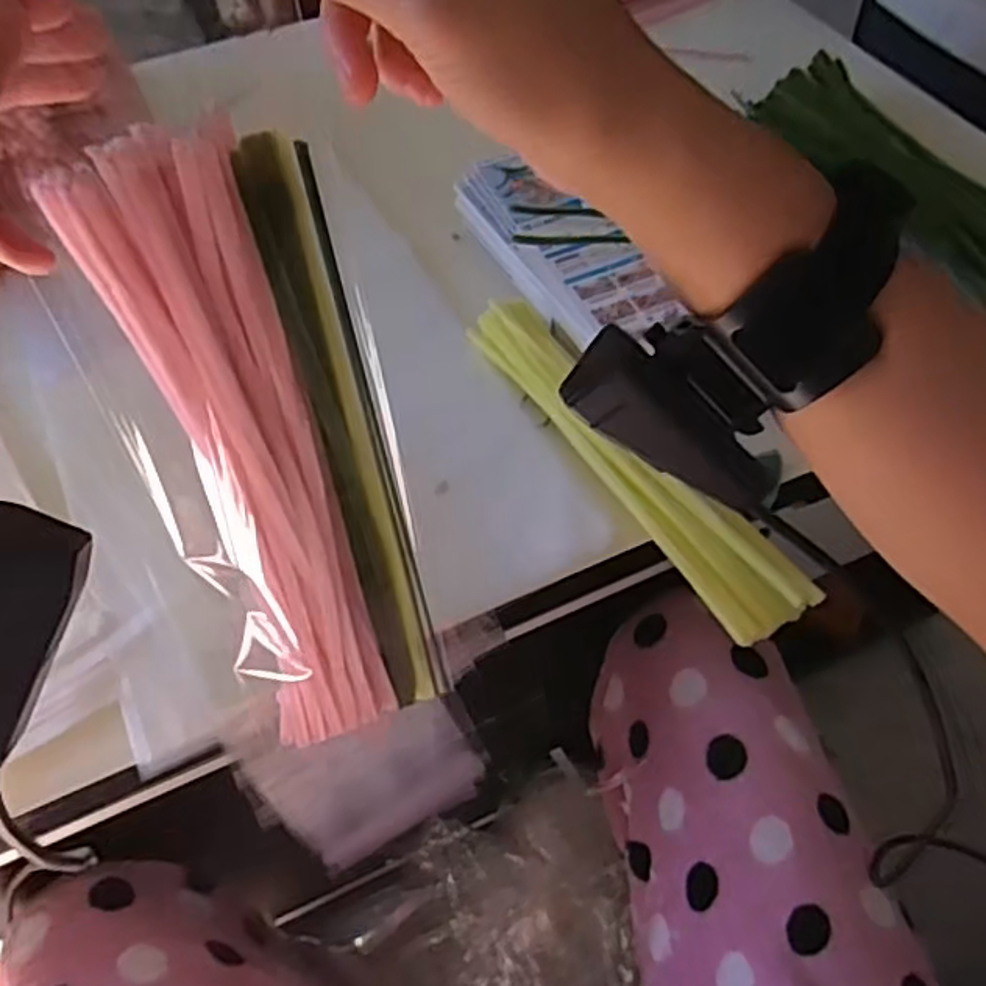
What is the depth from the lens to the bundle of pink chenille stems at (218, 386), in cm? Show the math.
Opposite edges: (119, 136), (377, 718)
Real size parallel to the image plane ≈ 24.8 cm
Size in pixels = √((377 − 119)² + (718 − 136)²) = 637 px
Focal length ≈ 870 px
Depth = focal length × real size / size in pixels = 870 × 24.8 / 637 = 33.9 cm
